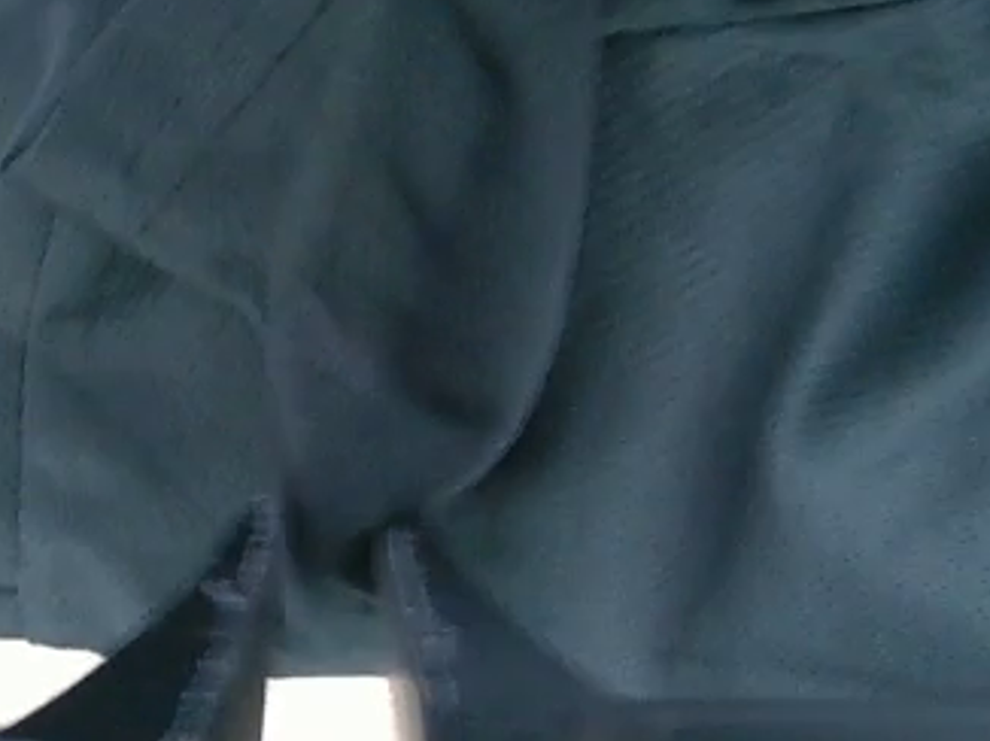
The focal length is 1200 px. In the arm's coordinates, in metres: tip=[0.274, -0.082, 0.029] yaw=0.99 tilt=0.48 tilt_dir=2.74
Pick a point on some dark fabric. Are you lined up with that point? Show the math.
Dark fabric: pixel (299, 268)
Spot straight below the gripper: (339, 517)
Offset right in the image ≈ -0.006 m
Offset up in the image ≈ 0.031 m
Image right, in the arm's axes = (cos(yaw), sin(yaw)) = (cos(0.99), sin(0.99)) = (0.549, 0.836)
Image up, in the arm's axes = (-sin(yaw), cos(yaw)) = (-0.836, 0.549)
Move = offset right * image right + offset up * image up = -0.006 * (0.549, 0.836) + 0.031 * (-0.836, 0.549) = (-0.029, 0.012) m
Goal = tip + move = (0.274, -0.082) + (-0.029, 0.012) = (0.245, -0.070) m
Distance to move = sqrt((-0.029)^2 + 0.012^2) = 0.031 m
Lined up (within 0.02 m)? 0.031 >= 0.02, so no
